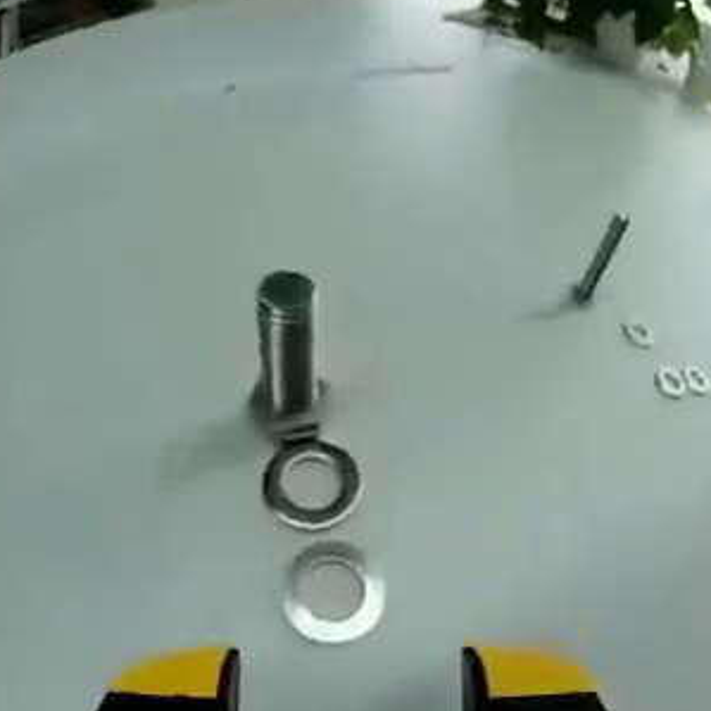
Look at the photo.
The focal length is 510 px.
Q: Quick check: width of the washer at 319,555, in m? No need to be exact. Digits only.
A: 0.03
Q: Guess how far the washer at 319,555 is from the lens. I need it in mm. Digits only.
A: 174
